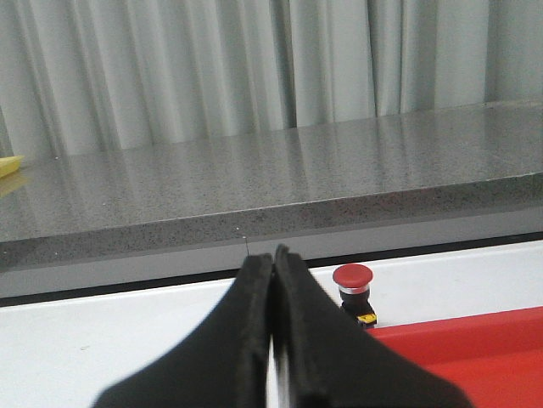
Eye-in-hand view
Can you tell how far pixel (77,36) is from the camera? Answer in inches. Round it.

45 inches

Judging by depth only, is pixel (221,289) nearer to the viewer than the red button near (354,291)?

no

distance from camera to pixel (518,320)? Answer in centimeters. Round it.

38 centimeters

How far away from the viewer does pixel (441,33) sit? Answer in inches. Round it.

47 inches

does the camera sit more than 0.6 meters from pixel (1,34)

yes

